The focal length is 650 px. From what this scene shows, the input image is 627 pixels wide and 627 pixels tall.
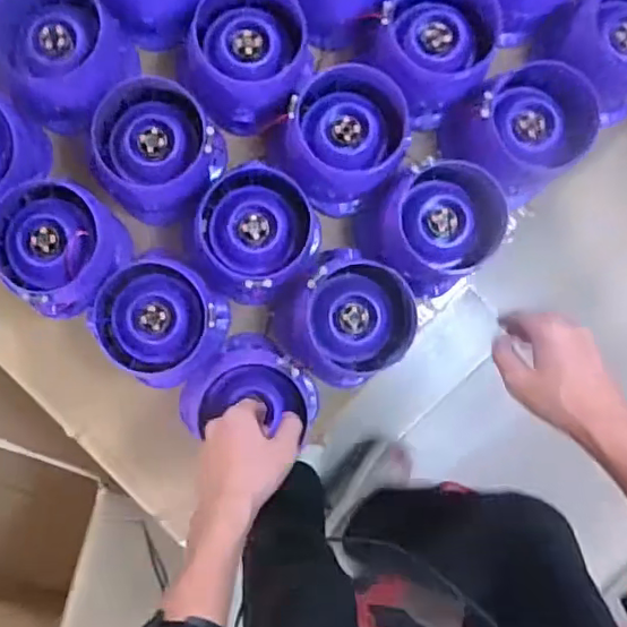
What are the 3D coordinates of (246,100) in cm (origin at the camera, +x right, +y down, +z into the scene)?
(-7.5, -23.3, 70.3)

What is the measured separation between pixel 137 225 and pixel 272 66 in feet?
0.744

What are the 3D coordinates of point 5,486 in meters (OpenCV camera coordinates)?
(-0.686, 0.385, 1.379)

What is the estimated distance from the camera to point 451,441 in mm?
1324

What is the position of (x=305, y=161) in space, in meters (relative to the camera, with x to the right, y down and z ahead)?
(-0.011, -0.160, 0.684)

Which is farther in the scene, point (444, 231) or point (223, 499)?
point (444, 231)

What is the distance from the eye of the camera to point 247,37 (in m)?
0.675

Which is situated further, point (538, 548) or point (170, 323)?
point (538, 548)

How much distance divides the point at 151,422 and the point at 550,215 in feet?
3.266

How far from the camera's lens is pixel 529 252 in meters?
1.434

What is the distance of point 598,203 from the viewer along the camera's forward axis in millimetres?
1368

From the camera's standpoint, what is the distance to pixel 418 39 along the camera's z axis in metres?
0.699

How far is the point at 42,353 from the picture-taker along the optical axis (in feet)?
2.355

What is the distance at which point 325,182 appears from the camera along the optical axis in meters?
0.697

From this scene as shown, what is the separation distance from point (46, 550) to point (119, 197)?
1126mm

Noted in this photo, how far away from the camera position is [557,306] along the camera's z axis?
1.431 meters

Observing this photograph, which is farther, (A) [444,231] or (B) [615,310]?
(B) [615,310]

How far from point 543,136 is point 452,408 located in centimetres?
72.0

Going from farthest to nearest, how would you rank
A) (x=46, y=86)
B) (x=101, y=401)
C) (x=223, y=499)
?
1. (x=101, y=401)
2. (x=46, y=86)
3. (x=223, y=499)

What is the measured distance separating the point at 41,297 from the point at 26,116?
207 millimetres

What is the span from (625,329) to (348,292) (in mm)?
926

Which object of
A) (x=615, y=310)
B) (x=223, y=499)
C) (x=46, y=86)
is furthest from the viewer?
(x=615, y=310)

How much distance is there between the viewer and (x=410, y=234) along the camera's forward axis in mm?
696
